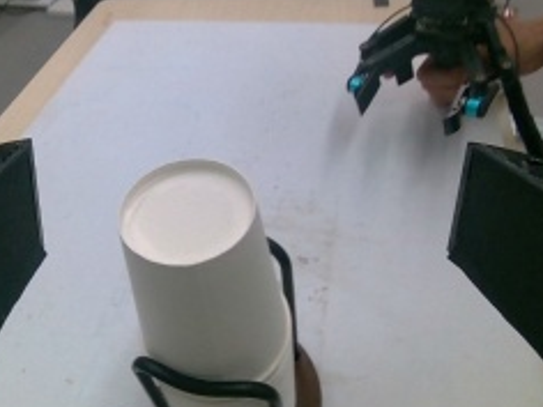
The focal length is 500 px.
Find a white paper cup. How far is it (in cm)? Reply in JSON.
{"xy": [212, 309], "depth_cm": 18.9}
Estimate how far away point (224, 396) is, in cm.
21.4
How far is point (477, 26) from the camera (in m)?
0.416
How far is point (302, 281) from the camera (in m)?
0.392
